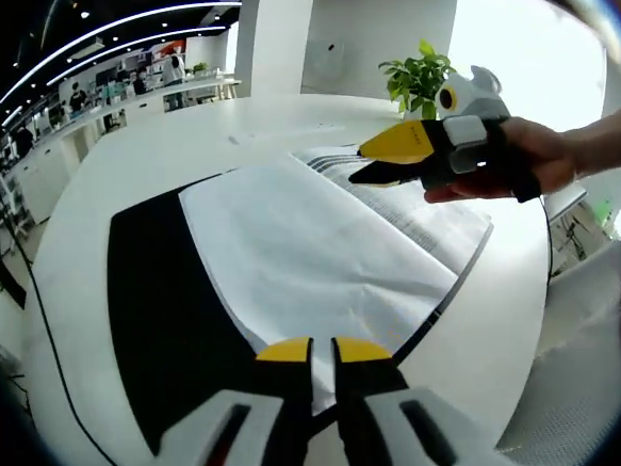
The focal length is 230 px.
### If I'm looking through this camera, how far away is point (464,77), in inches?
5.6

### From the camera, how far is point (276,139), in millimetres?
429

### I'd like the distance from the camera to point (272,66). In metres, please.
2.174

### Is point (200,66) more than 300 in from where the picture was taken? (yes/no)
no

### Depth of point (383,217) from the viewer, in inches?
9.7

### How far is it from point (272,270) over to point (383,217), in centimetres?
14.1

